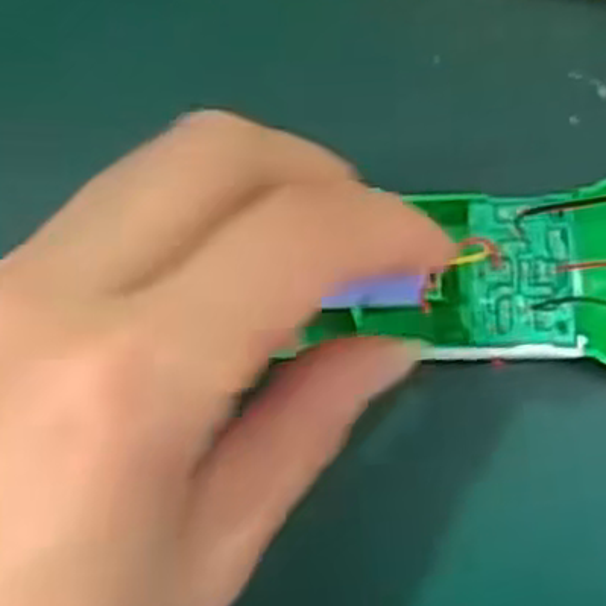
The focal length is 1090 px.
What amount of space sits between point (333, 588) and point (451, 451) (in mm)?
47

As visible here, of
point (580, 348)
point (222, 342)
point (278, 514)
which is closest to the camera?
point (222, 342)

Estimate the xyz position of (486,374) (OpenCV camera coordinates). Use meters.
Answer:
(0.049, 0.019, 0.286)

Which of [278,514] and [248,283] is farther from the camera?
[278,514]

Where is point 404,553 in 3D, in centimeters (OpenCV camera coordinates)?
(2.7, 6.6, 28.6)

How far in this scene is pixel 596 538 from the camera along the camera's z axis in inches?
11.23

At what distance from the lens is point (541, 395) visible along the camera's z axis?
0.939 feet

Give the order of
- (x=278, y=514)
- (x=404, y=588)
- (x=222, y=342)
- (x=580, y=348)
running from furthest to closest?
(x=404, y=588)
(x=580, y=348)
(x=278, y=514)
(x=222, y=342)

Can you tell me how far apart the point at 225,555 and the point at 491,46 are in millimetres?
166

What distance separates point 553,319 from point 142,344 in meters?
0.12

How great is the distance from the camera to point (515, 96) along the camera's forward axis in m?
0.30

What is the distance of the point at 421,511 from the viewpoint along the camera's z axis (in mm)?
286

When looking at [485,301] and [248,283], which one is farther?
[485,301]

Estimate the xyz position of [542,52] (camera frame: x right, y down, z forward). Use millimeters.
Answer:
(65, -68, 292)

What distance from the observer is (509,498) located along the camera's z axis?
286mm

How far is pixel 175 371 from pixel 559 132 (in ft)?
0.54

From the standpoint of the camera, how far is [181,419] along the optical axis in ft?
0.56

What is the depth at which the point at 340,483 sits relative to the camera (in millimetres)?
288

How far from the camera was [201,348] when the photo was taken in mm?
171

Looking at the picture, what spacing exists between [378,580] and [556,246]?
99 mm

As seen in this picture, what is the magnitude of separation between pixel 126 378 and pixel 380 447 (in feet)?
0.43

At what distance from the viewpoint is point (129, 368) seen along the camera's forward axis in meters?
0.17
